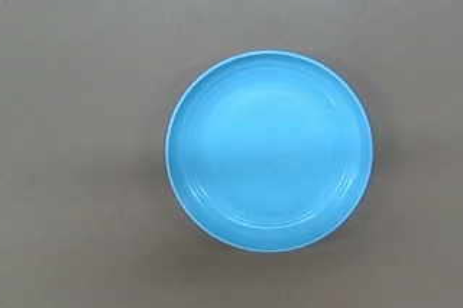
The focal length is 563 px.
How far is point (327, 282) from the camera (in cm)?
59.6
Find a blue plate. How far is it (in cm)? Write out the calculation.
Location: (269, 152)
Edge pixels: (165, 151), (372, 151)
Apparent size = 372 - 165 = 207 px
Physical size ≈ 19.7 cm
Distance = focal length · physical size / apparent size = 563 · 19.7 / 207 = 53.6 cm
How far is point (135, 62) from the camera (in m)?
0.535
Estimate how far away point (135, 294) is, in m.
0.598
